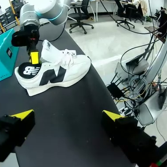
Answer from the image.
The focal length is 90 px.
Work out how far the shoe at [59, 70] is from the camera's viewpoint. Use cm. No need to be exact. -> Roughly 31 cm
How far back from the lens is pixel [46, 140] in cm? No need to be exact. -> Roughly 24 cm
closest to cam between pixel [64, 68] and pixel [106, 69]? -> Pixel [64, 68]
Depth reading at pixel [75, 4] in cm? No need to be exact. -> Roughly 185 cm
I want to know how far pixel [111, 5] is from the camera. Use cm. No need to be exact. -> Roughly 275 cm
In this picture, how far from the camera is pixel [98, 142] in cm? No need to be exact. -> Roughly 24 cm
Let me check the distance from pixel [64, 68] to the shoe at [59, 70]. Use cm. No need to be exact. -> Roughly 2 cm
